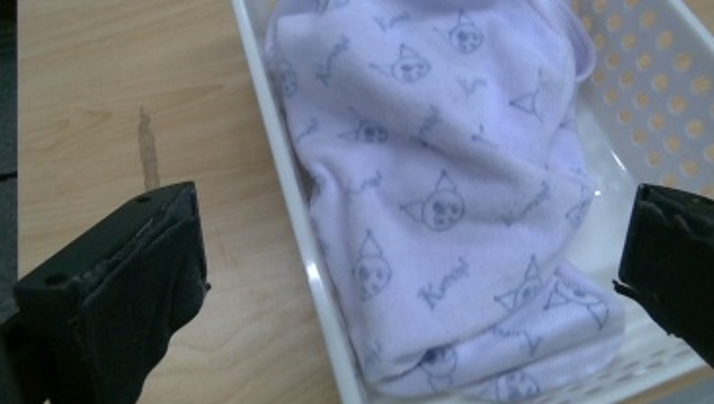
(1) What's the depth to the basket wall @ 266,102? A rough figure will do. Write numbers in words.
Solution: seventeen centimetres
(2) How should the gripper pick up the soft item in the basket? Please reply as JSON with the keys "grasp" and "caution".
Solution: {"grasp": "pinch a raised fold of the fabric and lift slowly", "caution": "avoid catching the basket's rim"}
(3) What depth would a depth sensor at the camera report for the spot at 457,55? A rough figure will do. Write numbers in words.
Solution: twenty-two centimetres
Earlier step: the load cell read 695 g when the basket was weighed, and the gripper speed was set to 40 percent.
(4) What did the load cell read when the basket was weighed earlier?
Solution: 695 g
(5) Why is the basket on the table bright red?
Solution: It isn't red; it's white.
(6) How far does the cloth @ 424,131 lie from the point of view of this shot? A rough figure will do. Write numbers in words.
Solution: nineteen centimetres
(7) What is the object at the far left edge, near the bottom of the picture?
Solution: A black gripper finger
